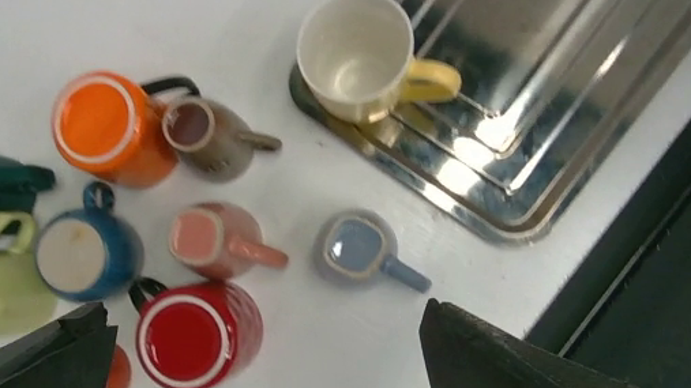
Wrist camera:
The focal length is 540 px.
Query: Should a centred tool travel towards or away from the left side of the frame to grab the blue mug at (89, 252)?
Result: towards
Query: If I flick the blue mug sideways toward whichever left-or-right border of the image is closest, does it go right or left?
Result: left
